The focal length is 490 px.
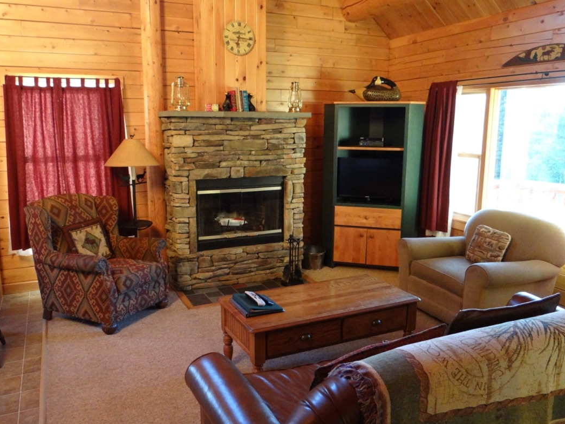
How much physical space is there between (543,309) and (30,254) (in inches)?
163

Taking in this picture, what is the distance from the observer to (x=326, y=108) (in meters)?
5.19

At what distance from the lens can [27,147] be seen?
4200 millimetres

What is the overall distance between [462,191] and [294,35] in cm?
244

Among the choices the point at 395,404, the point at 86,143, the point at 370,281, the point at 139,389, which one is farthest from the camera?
the point at 86,143

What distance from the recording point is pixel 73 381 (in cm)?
296

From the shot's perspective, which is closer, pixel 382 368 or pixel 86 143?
pixel 382 368

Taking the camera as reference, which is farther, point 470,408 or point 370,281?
point 370,281

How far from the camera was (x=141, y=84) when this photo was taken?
15.0 feet

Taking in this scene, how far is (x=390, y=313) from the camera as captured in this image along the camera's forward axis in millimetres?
3086

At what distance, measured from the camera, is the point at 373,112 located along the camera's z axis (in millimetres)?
5532

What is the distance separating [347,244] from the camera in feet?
17.3

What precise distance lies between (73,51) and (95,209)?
4.61 feet

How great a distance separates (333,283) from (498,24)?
2849 mm

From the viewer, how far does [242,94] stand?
4.56 metres

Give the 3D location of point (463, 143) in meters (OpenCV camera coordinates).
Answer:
(1.86, -0.70, 4.98)

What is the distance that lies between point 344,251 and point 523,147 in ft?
6.66

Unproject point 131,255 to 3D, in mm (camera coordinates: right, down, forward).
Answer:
(-1303, 372, 4173)

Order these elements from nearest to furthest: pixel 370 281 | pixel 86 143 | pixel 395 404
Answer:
pixel 395 404 < pixel 370 281 < pixel 86 143

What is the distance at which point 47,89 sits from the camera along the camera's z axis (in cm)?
418

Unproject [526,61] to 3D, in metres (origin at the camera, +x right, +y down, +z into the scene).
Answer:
(2.06, -1.27, 4.10)

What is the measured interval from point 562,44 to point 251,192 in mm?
2907

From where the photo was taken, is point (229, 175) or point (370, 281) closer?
point (370, 281)
